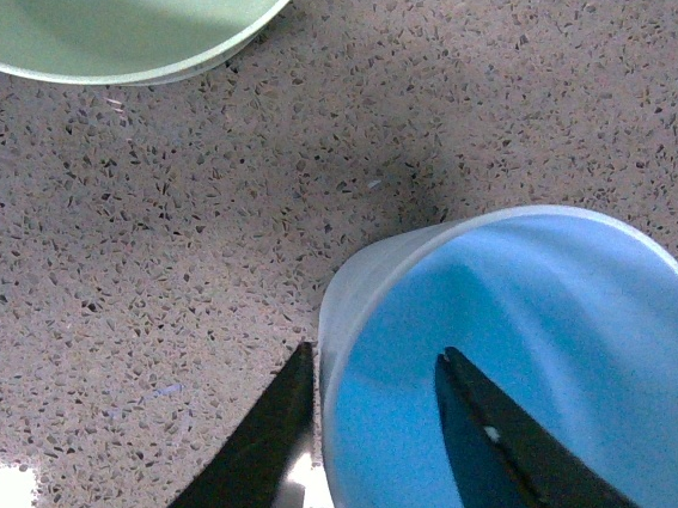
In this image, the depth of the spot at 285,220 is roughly 159 millimetres.
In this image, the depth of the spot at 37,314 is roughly 147 millimetres.
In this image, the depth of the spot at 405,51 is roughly 165 millimetres.
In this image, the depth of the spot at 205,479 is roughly 62 millimetres.
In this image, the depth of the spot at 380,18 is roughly 163 millimetres.
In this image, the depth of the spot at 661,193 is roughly 184 millimetres.
